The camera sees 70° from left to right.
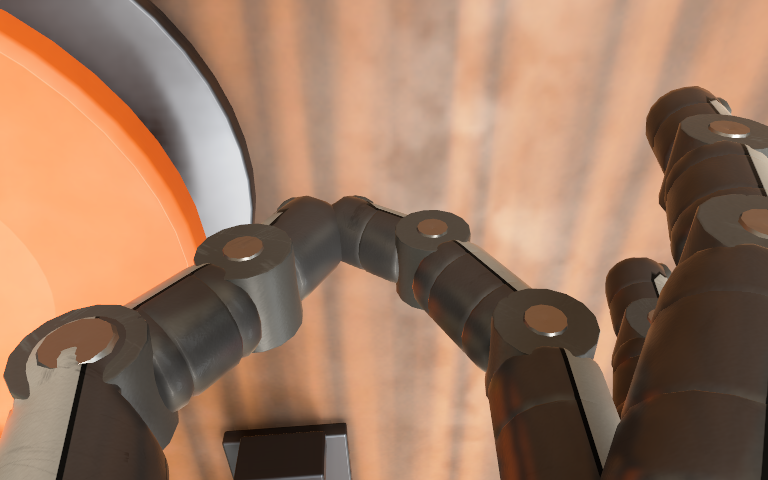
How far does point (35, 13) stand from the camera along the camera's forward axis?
22.6 cm

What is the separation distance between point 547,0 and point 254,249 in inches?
8.11

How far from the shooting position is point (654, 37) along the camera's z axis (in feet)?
0.87

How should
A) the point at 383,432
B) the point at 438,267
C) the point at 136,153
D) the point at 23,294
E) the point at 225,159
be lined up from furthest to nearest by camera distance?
the point at 383,432 > the point at 225,159 > the point at 23,294 > the point at 136,153 > the point at 438,267

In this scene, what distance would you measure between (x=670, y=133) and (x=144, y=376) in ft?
0.35

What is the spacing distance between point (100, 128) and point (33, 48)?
3.1cm

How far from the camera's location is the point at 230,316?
0.330ft

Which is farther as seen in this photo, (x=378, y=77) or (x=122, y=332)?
(x=378, y=77)

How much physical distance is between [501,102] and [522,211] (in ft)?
0.22

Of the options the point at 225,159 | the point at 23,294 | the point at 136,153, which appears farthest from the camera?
the point at 225,159

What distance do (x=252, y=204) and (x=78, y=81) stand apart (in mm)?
113

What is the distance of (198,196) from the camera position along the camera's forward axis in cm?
27.8

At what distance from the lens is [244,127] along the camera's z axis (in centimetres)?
27.6

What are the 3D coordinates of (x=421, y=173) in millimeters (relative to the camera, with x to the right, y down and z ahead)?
(20, -36, 297)

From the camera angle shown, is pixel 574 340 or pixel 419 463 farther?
pixel 419 463

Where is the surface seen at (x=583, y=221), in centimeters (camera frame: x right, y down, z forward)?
(11.6, -1.1, 32.2)

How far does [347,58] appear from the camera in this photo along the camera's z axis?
26.0 centimetres

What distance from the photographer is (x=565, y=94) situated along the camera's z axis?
0.28 m

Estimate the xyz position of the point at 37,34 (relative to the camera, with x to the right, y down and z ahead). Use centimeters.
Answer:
(-11.6, -6.9, 18.6)

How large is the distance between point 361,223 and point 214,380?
45 millimetres

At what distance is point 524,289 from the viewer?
3.91 inches

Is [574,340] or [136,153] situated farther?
[136,153]

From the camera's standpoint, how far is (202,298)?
0.10 meters
